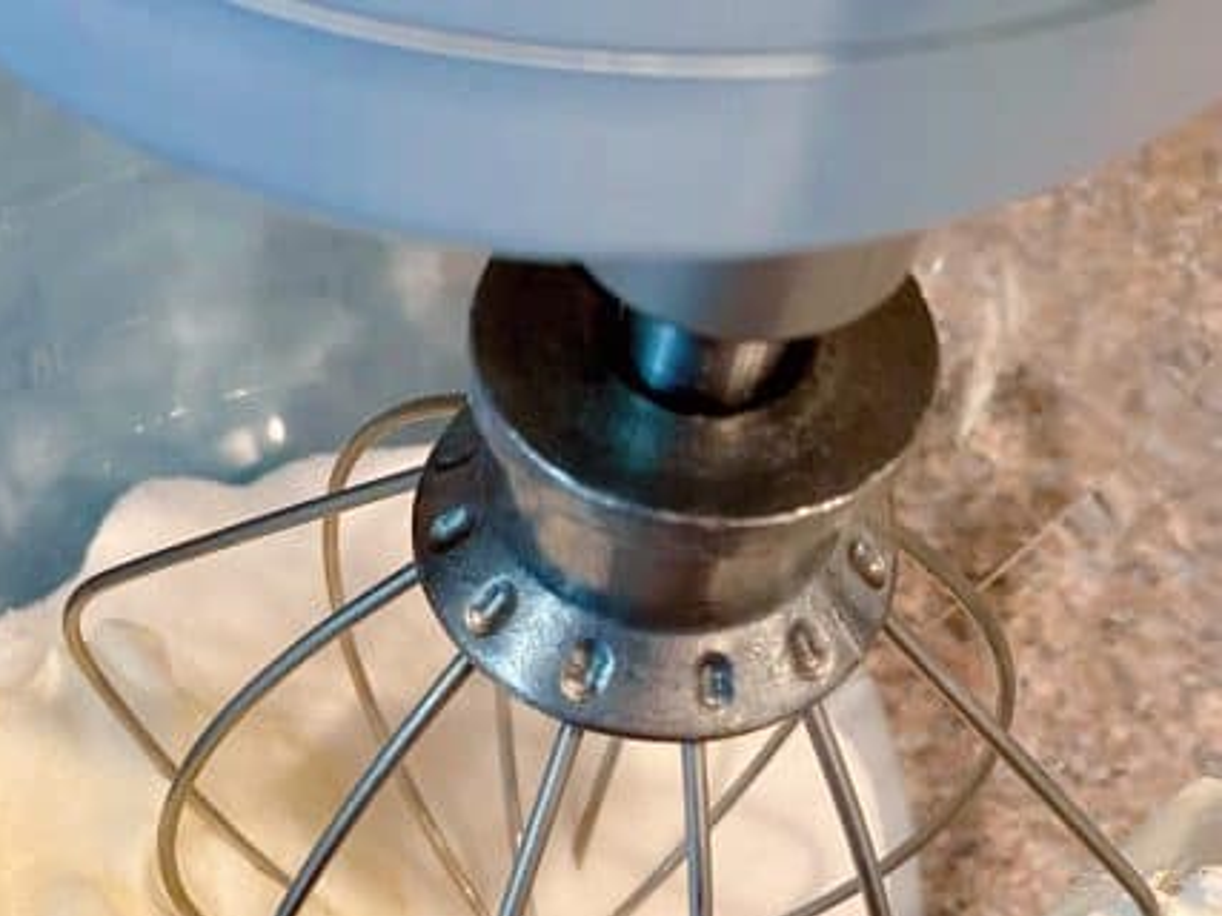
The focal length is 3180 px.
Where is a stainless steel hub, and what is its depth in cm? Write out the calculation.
Pixel: (665, 516)
Endpoints: (413, 528), (882, 505)
Size in the image = sqrt((882 - 413)**2 + (528 - 505)**2) = 470 px
Actual size ~ 4.4 cm
Distance from the camera = focal length * actual size / size in the image = 3180 * 4.4 / 470 = 29.8 cm
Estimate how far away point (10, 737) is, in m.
0.424
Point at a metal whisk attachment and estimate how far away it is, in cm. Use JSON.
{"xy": [622, 651], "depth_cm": 31.3}
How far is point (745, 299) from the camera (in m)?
0.257
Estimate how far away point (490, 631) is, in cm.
31.8
